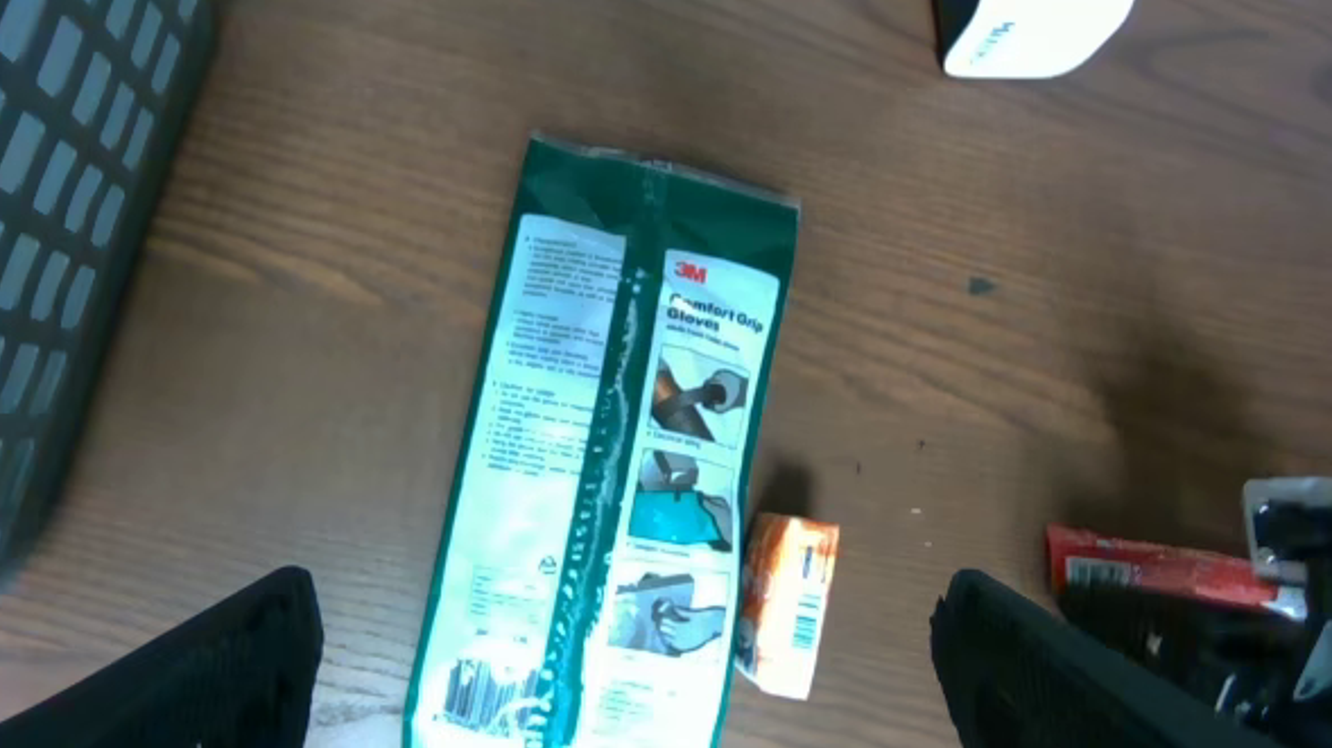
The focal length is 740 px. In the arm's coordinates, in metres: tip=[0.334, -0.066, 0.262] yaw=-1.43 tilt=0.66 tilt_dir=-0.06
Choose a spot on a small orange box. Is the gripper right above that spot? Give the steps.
Small orange box: pixel (790, 557)
Spot straight below the gripper: (538, 526)
Offset right in the picture ≈ 0.109 m
Offset up in the picture ≈ -0.012 m
Picture right, in the arm's axes = (cos(yaw), sin(yaw)) = (cos(-1.43), sin(-1.43)) = (0.140, -0.990)
Picture up, in the arm's axes = (-sin(yaw), cos(yaw)) = (0.990, 0.140)
Move = offset right × picture right + offset up × picture up = 0.109 × (0.140, -0.990) + (-0.012) × (0.990, 0.140) = (0.003, -0.110) m
New position = tip + move = (0.334, -0.066) + (0.003, -0.110) = (0.337, -0.176) m
Length of the move = √(0.003² + (-0.110)²) = 0.110 m
Lined up (within 0.02 m)? 0.110 ≥ 0.02, so no
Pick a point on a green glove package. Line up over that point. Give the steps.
Green glove package: pixel (575, 651)
Spot straight below the gripper: (538, 526)
Offset right in the picture ≈ 0.017 m
Offset up in the picture ≈ -0.052 m
Picture right, in the arm's axes = (cos(yaw), sin(yaw)) = (cos(-1.43), sin(-1.43)) = (0.140, -0.990)
Picture up, in the arm's axes = (-sin(yaw), cos(yaw)) = (0.990, 0.140)
Move = offset right × picture right + offset up × picture up = 0.017 × (0.140, -0.990) + (-0.052) × (0.990, 0.140) = (-0.049, -0.024) m
New position = tip + move = (0.334, -0.066) + (-0.049, -0.024) = (0.285, -0.090) m
Length of the move = √((-0.049)² + (-0.024)²) = 0.055 m
Lined up before moving (within 0.02 m)? 0.055 ≥ 0.02, so no
